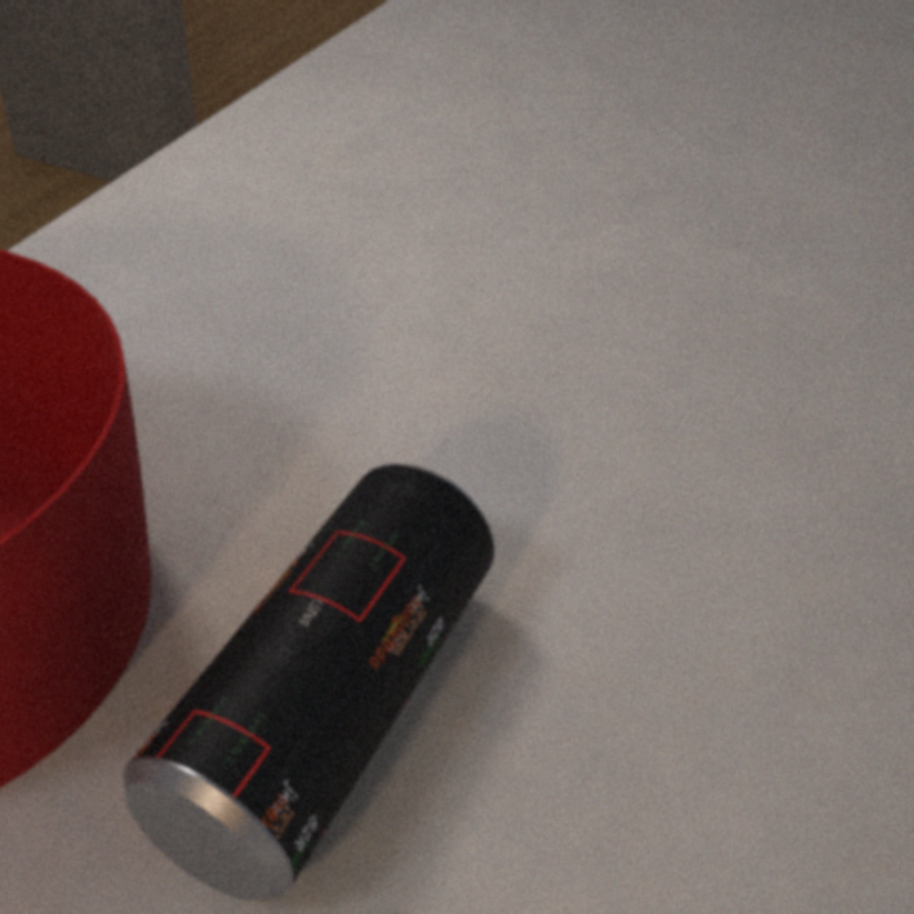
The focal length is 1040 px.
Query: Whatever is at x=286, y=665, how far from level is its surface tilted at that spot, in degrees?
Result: 4
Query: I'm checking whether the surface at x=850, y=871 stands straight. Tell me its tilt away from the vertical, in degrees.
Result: 90
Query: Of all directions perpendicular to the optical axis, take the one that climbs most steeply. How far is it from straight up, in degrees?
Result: 42
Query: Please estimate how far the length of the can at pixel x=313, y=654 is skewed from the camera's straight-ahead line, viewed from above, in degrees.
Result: 22
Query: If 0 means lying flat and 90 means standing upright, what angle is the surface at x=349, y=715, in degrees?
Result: 53
